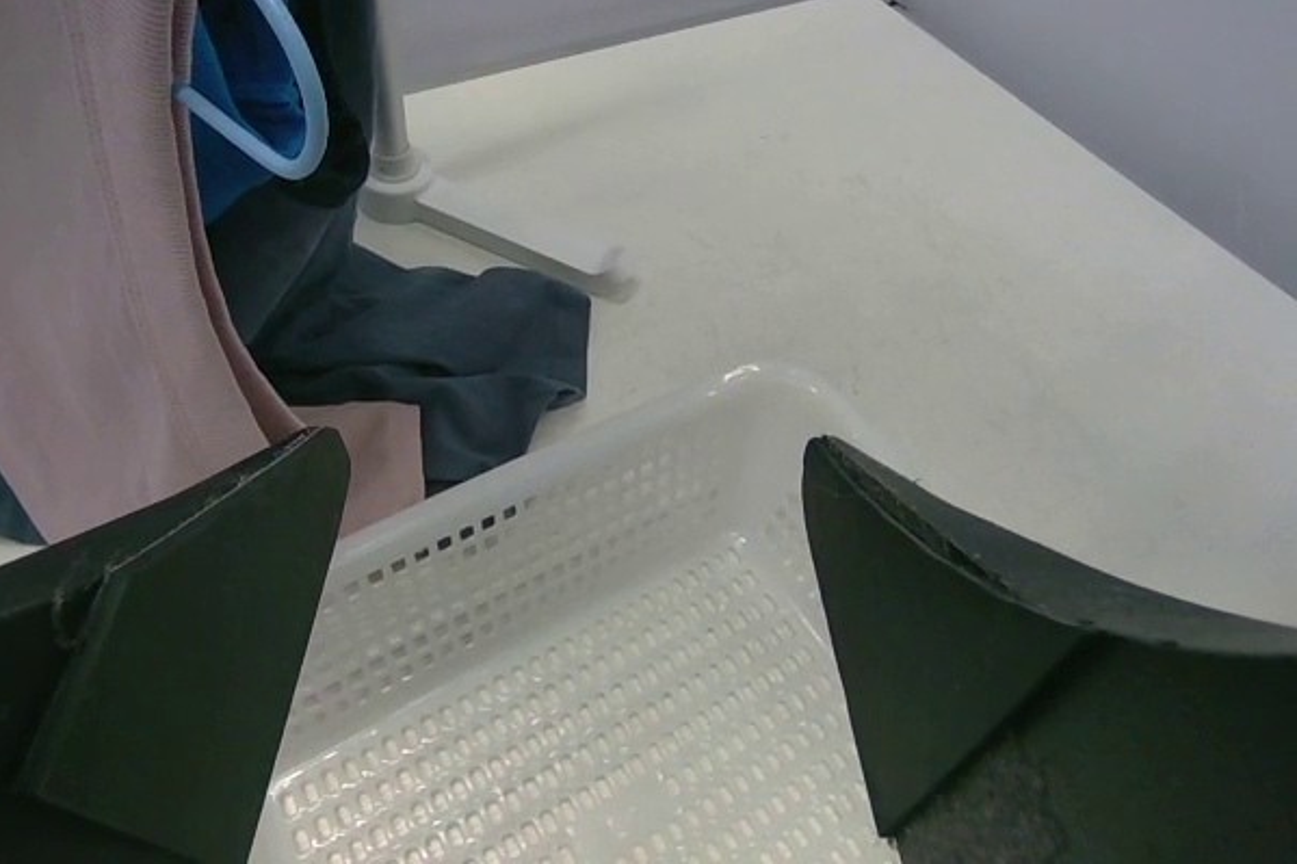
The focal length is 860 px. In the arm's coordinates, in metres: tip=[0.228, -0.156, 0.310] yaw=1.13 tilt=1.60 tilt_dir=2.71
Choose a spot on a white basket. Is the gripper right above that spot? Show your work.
White basket: at (572, 663)
Going straight down, the gripper lands at: (510, 826)
Offset right in the picture ≈ 0.025 m
Offset up in the picture ≈ 0.074 m
Picture right, in the arm's axes = (cos(yaw), sin(yaw)) = (cos(1.13), sin(1.13)) = (0.427, 0.904)
Picture up, in the arm's axes = (-sin(yaw), cos(yaw)) = (-0.904, 0.427)
Move = offset right · picture right + offset up · picture up = 0.025 · (0.427, 0.904) + 0.074 · (-0.904, 0.427) = (-0.056, 0.054) m
New position = tip + move = (0.228, -0.156) + (-0.056, 0.054) = (0.172, -0.102) m
Distance to move = √((-0.056)² + 0.054²) = 0.078 m
Lined up (within 0.02 m)? 0.078 ≥ 0.02, so no
